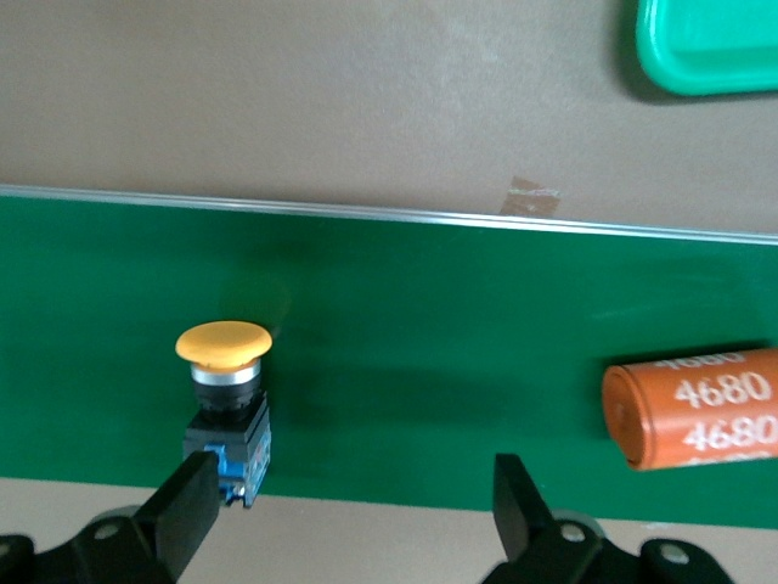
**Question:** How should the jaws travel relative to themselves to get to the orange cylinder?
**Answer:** Move the gripper 13.5 cm right, 0.9 cm up and 2.8 cm forward.

